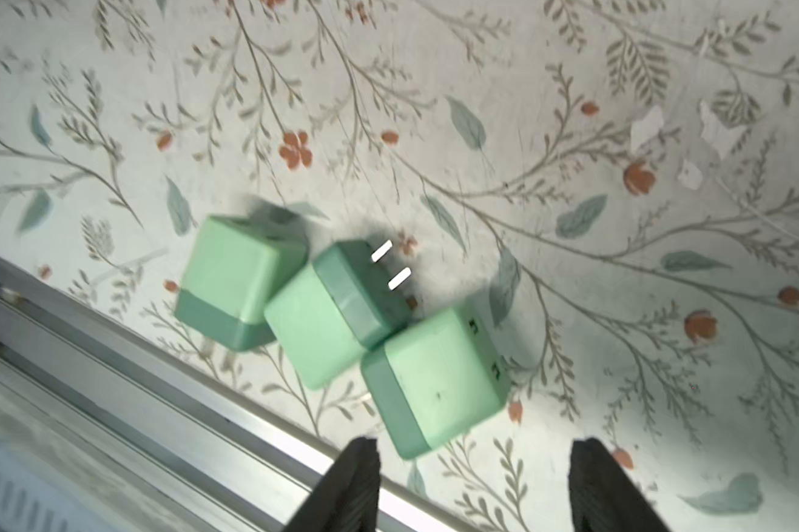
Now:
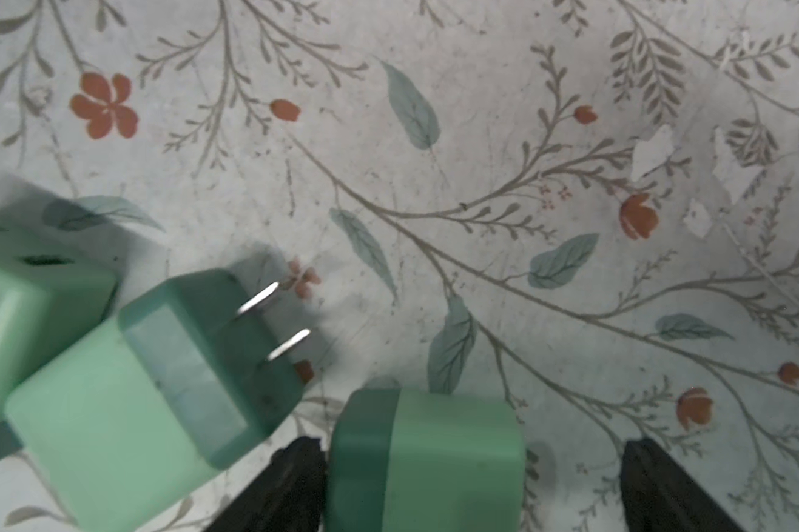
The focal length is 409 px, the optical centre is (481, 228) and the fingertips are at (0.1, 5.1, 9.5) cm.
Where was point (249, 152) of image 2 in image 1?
[371, 166]
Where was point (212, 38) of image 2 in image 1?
[347, 100]
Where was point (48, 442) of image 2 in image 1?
[284, 331]
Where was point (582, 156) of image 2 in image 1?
[590, 138]
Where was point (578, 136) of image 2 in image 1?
[585, 124]
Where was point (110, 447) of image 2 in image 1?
[312, 333]
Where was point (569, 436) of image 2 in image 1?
[596, 347]
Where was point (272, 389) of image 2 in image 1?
[391, 304]
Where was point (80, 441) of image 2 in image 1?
[298, 330]
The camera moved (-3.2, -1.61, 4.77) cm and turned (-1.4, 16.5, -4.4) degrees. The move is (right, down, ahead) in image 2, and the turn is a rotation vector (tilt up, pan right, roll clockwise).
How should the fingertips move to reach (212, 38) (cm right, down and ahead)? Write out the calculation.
In image 1: (347, 100)
Lens distortion: small, but non-square pixels can throw off triangulation
Estimated depth ≈ 11.5 cm
Right of the camera ≈ -7.6 cm
Down from the camera ≈ -5.0 cm
From the fingertips = (right, down, depth) - fingertips = (-7.6, -5.0, 11.5) - (0.1, 5.1, 9.5) = (-7.7, -10.1, 2.0) cm
Is that point where the fingertips would close? no
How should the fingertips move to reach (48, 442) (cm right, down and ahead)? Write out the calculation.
In image 1: (284, 331)
Lens distortion: small
Corrected for the turn = (284, 331) rotated by (1.4, -16.5, 4.4) degrees = (103, 318)
Shift in y = 318 - 442 = -124 px
Pixels from centre = 318 - 228 = 90 px
Depth = (focal length · move down - pixels from centre · move ahead) / shift = (409 · (-1.61) - 90 · 4.77) / (-124) = (-658.49 - 429.3) / (-124) = -1087.79 / (-124) = 8.8 cm
Right of the camera ≈ -9.3 cm
Down from the camera ≈ 4.3 cm
From the fingertips = (right, down, depth) - fingertips = (-9.3, 4.3, 8.8) - (0.1, 5.1, 9.5) = (-9.4, -0.8, -0.7) cm
Is that point where the fingertips would close? no
